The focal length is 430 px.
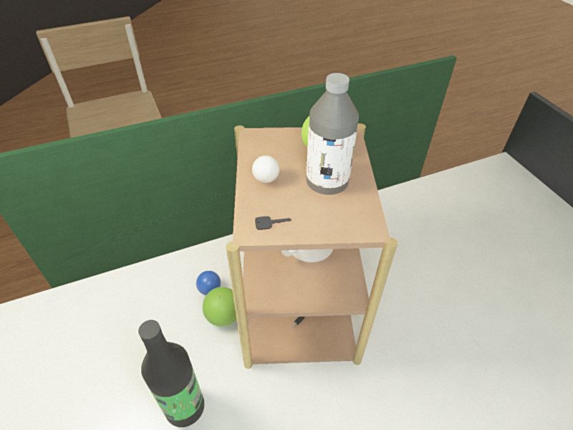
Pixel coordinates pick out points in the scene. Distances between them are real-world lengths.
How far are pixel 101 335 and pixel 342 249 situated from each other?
54.6 centimetres

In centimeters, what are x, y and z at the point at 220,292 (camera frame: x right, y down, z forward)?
(-14.0, 16.3, 91.1)

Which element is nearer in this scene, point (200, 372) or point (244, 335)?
point (244, 335)

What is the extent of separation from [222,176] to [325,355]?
29.13 inches

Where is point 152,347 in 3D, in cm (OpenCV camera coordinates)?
(-19.0, 18.8, 61.4)

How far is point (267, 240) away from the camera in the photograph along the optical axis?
609 millimetres

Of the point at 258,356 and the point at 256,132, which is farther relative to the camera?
the point at 258,356

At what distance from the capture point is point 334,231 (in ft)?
2.040

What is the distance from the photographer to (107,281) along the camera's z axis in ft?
3.340

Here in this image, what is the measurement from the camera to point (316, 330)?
3.026 ft

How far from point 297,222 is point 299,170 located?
0.117 m

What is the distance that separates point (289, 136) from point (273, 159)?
0.121 m

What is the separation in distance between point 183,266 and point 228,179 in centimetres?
46.5

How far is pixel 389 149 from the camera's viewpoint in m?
1.660

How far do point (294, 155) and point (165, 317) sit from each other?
484 mm

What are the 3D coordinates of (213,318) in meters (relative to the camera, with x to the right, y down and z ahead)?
(-0.151, 0.214, 0.893)

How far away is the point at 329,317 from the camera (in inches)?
37.15

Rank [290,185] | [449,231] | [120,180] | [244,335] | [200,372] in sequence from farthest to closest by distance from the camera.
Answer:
[120,180] > [449,231] > [200,372] > [244,335] > [290,185]

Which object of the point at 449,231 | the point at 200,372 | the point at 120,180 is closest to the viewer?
the point at 200,372

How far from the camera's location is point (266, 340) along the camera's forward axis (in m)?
0.904

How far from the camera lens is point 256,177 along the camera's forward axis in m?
0.671

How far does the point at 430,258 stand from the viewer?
3.514ft

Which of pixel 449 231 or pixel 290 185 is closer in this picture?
pixel 290 185
